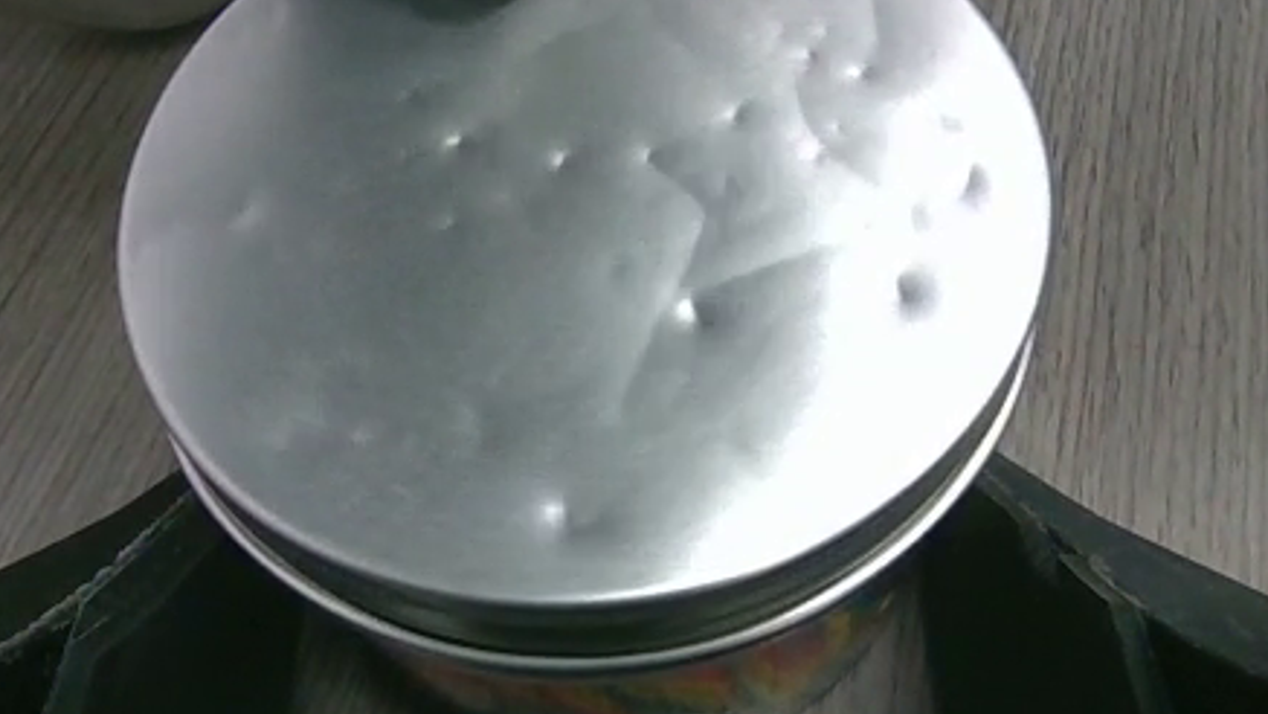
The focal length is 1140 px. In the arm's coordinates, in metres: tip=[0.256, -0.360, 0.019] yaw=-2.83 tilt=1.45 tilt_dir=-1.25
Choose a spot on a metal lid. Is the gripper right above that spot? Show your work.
Metal lid: pixel (575, 309)
Spot straight below the gripper: (621, 456)
Offset right in the picture ≈ 0.001 m
Offset up in the picture ≈ -0.015 m (as if seen from straight overhead; perspective puts the point's pixel above the landing spot)
Picture right, in the arm's axes = (cos(yaw), sin(yaw)) = (cos(-2.83), sin(-2.83)) = (-0.952, -0.307)
Picture up, in the arm's axes = (-sin(yaw), cos(yaw)) = (0.307, -0.952)
Move = offset right × picture right + offset up × picture up = 0.001 × (-0.952, -0.307) + (-0.015) × (0.307, -0.952) = (-0.006, 0.014) m
New position = tip + move = (0.256, -0.360) + (-0.006, 0.014) = (0.250, -0.346) m
Length of the move = √((-0.006)² + 0.014²) = 0.015 m
Lined up (within 0.02 m)? 0.015 < 0.02, so yes
